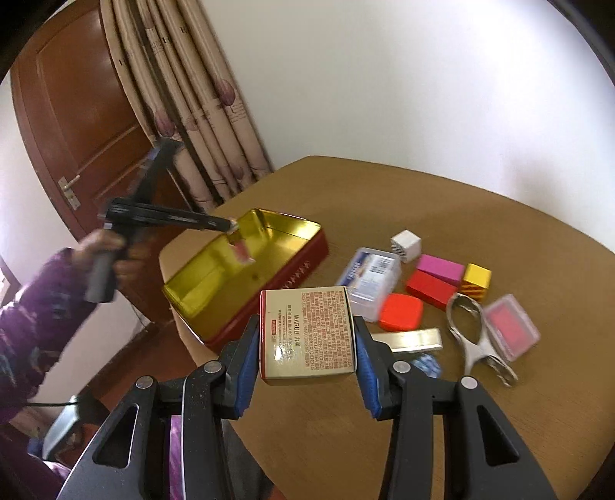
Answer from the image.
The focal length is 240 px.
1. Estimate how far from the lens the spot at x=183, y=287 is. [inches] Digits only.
15.2
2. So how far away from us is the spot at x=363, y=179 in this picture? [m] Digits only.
0.532
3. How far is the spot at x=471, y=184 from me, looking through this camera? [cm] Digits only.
38.0
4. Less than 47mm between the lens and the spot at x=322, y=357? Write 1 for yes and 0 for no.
0
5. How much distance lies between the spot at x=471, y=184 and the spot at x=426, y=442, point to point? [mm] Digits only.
505
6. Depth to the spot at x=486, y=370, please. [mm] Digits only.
186
